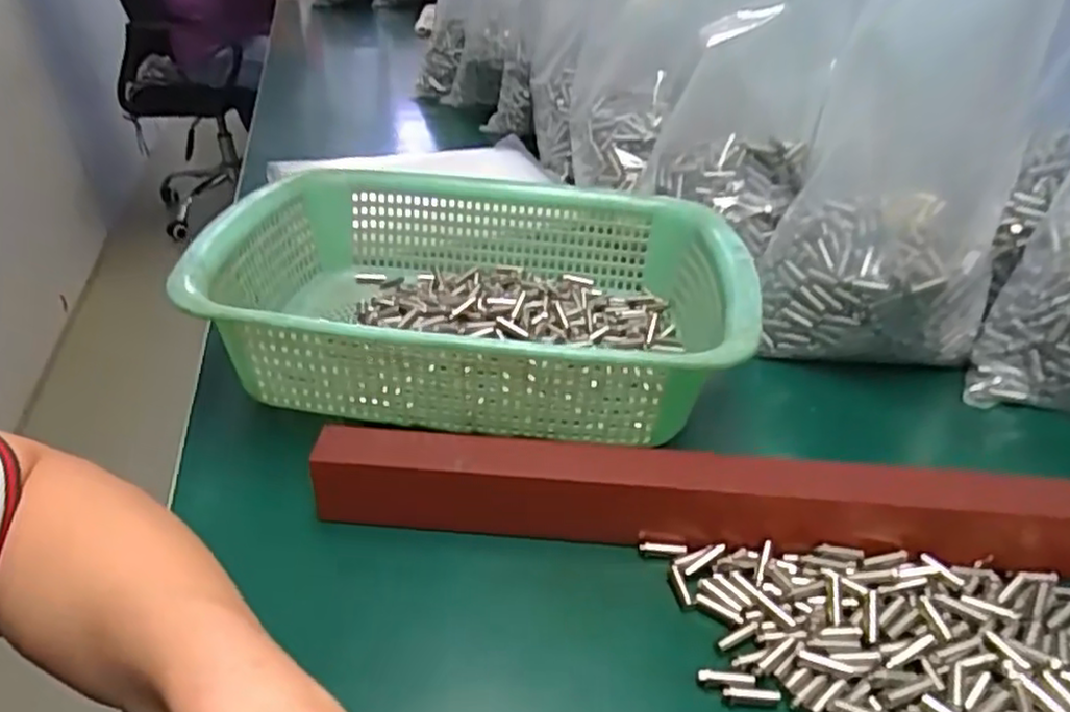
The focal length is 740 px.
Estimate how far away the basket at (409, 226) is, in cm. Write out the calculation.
Endpoints: (166, 282), (760, 334)
Real size ≈ 35.2 cm
Size in pixels = √((760 - 166)² + (334 - 282)²) = 596 px
Distance = focal length × real size / size in pixels = 740 × 35.2 / 596 = 43.7 cm
